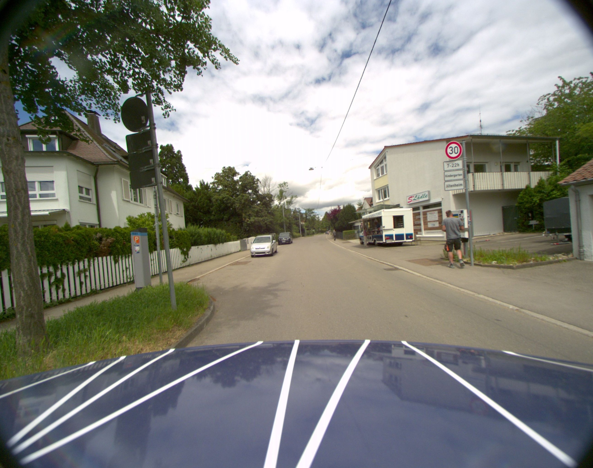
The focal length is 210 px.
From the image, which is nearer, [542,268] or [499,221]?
[542,268]

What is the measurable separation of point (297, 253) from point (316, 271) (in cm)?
798

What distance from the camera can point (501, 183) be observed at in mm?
14676

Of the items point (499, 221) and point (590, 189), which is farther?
point (499, 221)

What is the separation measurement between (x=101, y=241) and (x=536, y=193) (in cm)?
2396

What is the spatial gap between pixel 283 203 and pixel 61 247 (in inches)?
1822

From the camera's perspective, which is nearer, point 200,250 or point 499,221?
point 200,250

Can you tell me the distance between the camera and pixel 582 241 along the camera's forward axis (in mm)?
6473

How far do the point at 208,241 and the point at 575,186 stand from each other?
55.4ft

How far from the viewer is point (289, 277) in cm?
806

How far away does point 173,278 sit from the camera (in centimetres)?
893

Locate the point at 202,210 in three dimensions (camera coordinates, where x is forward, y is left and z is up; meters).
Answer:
(27.47, 12.51, 3.45)

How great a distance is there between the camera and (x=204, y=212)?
1171 inches

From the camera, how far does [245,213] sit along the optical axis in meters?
27.7

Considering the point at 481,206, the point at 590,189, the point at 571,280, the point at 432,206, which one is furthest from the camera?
the point at 432,206

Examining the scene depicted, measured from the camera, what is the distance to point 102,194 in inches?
509

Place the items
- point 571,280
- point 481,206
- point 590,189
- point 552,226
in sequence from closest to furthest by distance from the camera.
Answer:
1. point 571,280
2. point 590,189
3. point 552,226
4. point 481,206

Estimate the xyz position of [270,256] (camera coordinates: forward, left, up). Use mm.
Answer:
(16332, 2148, -1555)

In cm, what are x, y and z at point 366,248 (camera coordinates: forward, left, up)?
(1726, -572, -102)

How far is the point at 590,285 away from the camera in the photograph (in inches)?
192

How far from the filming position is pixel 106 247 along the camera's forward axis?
6.77 m

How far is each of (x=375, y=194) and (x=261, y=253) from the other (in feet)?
54.7

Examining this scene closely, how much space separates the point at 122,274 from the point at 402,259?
11936mm
